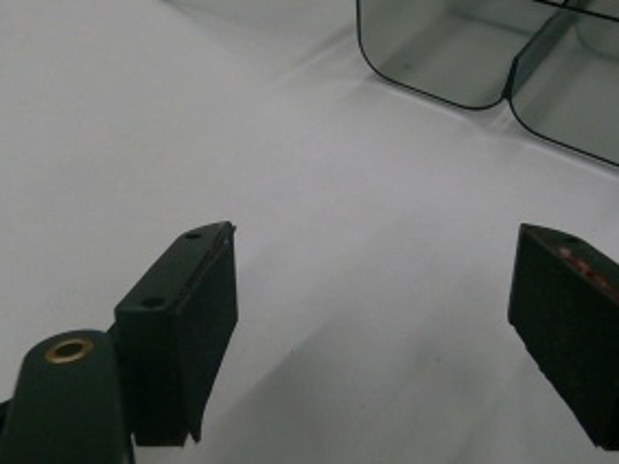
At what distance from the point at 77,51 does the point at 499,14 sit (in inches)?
6.68

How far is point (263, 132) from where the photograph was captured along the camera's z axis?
0.165 m

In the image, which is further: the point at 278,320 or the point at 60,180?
the point at 60,180

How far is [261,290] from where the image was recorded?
0.418 feet

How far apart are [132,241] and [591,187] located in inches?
5.46

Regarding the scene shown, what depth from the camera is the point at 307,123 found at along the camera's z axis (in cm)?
16.6

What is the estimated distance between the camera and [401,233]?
0.135m

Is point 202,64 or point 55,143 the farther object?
point 202,64

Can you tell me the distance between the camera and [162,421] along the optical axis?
0.235 ft

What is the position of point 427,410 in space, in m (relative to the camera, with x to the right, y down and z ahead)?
(0.026, 0.040, 0.105)

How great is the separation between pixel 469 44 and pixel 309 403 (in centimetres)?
11.8

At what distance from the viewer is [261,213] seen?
0.144 m

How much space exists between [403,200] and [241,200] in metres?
0.049

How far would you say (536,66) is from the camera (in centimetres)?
14.1

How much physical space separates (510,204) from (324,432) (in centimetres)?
8.4

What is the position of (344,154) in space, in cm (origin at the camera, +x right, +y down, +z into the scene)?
(1.2, -2.6, 15.6)

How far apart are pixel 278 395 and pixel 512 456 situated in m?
0.052

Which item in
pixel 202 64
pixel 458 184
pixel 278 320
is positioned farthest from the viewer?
pixel 202 64

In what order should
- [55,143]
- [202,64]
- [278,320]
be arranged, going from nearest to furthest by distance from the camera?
[278,320] → [55,143] → [202,64]

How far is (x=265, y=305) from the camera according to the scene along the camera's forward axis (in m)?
0.125

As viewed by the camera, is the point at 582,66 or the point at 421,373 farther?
the point at 582,66

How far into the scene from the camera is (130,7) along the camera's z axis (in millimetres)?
225

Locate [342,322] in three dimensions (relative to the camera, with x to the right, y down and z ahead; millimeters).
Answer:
(8, 23, 120)
